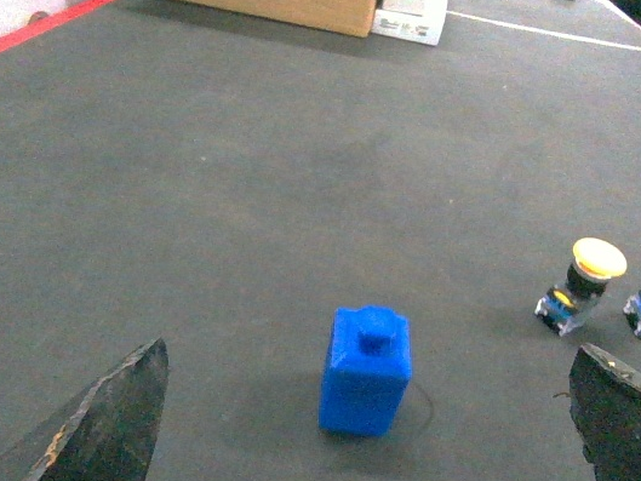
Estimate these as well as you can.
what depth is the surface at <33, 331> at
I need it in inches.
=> Roughly 13.8 in.
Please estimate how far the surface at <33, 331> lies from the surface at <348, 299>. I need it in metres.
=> Roughly 0.238 m.
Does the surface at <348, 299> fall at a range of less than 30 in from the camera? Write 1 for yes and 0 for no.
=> 1
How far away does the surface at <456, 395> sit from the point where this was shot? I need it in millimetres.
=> Roughly 347 mm.
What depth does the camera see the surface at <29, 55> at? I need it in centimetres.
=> Roughly 73.6 cm.
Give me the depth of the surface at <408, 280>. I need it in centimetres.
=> Roughly 43.8 cm.
